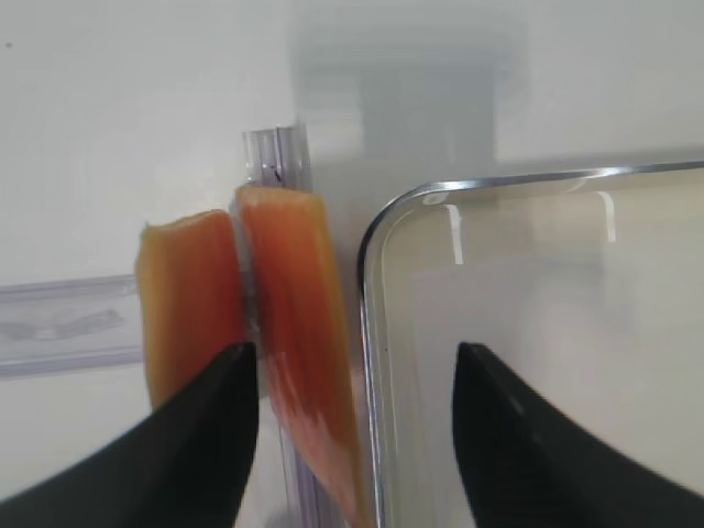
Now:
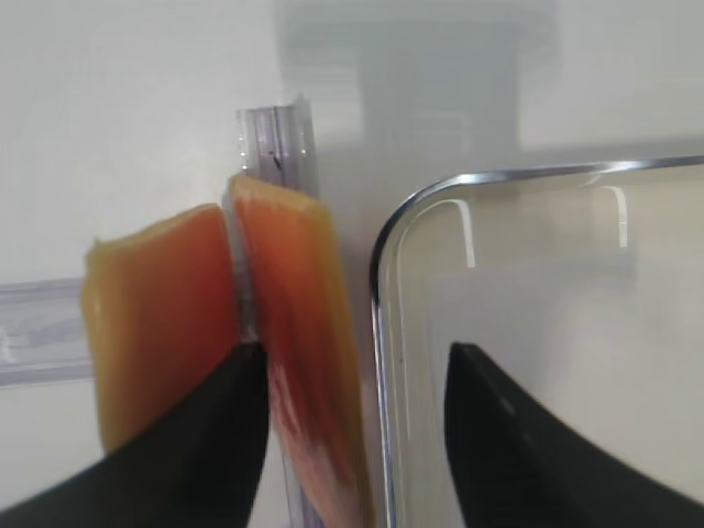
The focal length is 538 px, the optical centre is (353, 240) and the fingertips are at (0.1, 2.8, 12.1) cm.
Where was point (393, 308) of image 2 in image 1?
[377, 302]
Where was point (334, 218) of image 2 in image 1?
[329, 219]
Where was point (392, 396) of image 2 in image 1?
[378, 379]
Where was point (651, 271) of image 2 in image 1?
[618, 269]
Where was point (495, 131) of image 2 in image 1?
[473, 145]
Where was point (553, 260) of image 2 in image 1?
[529, 258]
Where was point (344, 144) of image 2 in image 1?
[339, 158]
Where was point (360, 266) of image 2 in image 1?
[348, 268]
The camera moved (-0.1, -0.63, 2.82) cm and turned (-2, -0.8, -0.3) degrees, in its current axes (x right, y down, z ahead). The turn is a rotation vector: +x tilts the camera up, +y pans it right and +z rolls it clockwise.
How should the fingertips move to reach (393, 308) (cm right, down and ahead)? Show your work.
Match in image 1: (377, 302)
Lens distortion: small
With the camera's turn undone = (377, 302) rotated by (2, 0.8, 0.3) degrees = (384, 283)
Shift in y = 283 − 308 = -25 px
Pixels from centre = 283 − 240 = 43 px
Depth = (focal length × move down − pixels from centre × move ahead) / shift = (538 × (-0.63) − 43 × 2.82) / (-25) = (-338.94 − 121.26) / (-25) = -460.2 / (-25) = 18.4 cm
Right of the camera = (x − centre x) × depth / focal length = (393 − 353) × 18.4 / 538 = 1.4 cm
Down from the camera = (y − centre y) × depth / focal length = (308 − 240) × 18.4 / 538 = 2.3 cm
From the fingertips = (right, down, depth) − fingertips = (1.4, 2.3, 18.4) − (0.1, 2.8, 12.1) = (1.3, -0.5, 6.3) cm
Between the fingers? no
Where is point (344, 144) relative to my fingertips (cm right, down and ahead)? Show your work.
Match in image 1: (339, 158)
Lens distortion: small
With the camera's turn undone = (339, 158) rotated by (2, 0.8, 0.3) degrees = (347, 139)
Shift in y = 139 − 144 = -5 px, too small to triangulate
Depth ≈ 17.4 cm
Right of the camera = (x − centre x) × depth / focal length = (344 − 353) × 17.4 / 538 = -0.3 cm
Down from the camera = (y − centre y) × depth / focal length = (144 − 240) × 17.4 / 538 = -3.1 cm
From the fingertips = (right, down, depth) − fingertips = (-0.3, -3.1, 17.4) − (0.1, 2.8, 12.1) = (-0.4, -5.9, 5.3) cm
Between the fingers? no
